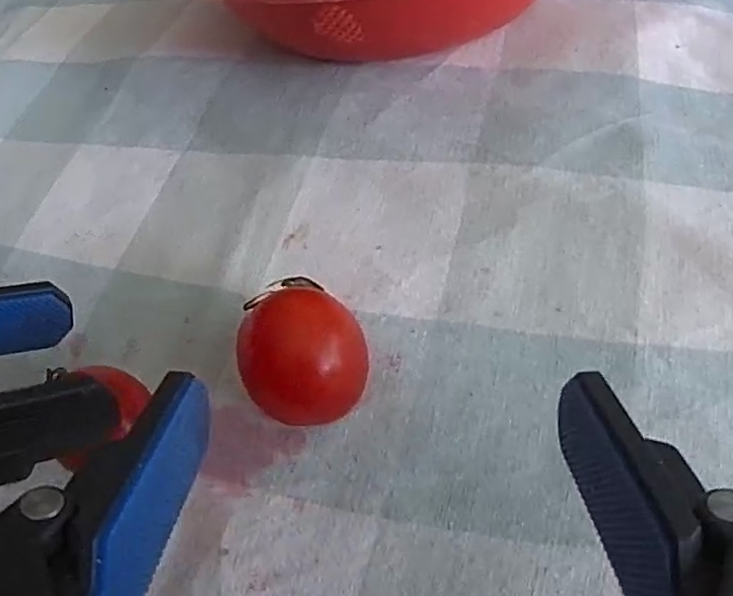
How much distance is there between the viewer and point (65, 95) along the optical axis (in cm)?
25.7

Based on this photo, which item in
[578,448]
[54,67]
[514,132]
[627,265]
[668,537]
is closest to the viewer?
[668,537]

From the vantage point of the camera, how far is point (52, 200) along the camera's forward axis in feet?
0.717

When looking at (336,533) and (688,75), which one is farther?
(688,75)

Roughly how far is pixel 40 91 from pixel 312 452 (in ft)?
0.753

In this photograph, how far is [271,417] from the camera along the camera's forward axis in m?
0.145

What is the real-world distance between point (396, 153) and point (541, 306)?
0.235 ft

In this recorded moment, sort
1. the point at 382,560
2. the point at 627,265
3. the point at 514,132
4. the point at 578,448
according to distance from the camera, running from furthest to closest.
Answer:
the point at 514,132 → the point at 627,265 → the point at 382,560 → the point at 578,448

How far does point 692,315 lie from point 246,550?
0.418 ft

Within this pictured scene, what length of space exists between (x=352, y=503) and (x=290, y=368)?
3.6 cm

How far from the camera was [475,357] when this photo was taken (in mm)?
156

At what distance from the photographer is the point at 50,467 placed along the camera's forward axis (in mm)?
156

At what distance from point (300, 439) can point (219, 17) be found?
20.8cm

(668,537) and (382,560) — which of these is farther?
(382,560)

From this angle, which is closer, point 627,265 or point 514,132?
point 627,265

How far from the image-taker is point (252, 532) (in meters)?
0.142

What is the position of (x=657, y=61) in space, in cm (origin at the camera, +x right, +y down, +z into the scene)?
(10.9, -8.5, 20.0)

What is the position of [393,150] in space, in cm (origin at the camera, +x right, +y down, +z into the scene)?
(0.9, -4.8, 19.8)

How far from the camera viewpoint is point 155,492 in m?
0.092

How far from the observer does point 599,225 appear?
0.168 meters

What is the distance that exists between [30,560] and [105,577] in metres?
0.010

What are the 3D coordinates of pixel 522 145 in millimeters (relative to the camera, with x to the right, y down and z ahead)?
(50, -48, 189)

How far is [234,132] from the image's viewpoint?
0.218m
